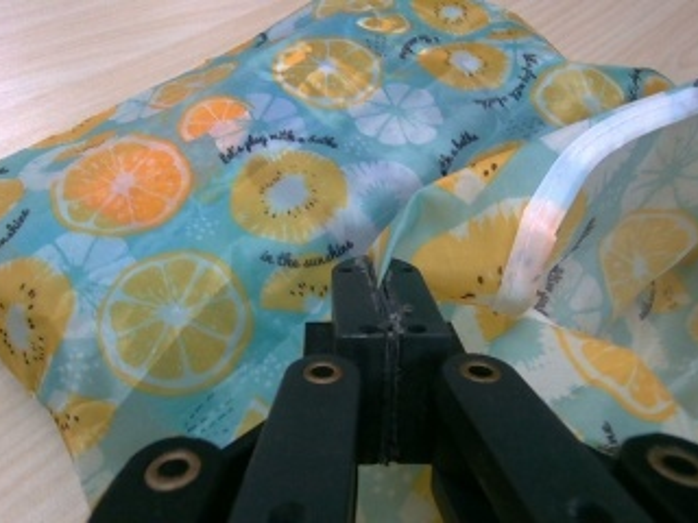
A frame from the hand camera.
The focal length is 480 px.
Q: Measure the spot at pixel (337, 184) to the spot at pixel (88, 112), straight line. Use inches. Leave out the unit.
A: 6.5
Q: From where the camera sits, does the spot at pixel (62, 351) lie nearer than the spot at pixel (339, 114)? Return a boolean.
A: True
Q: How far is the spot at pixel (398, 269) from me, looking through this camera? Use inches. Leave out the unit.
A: 4.7
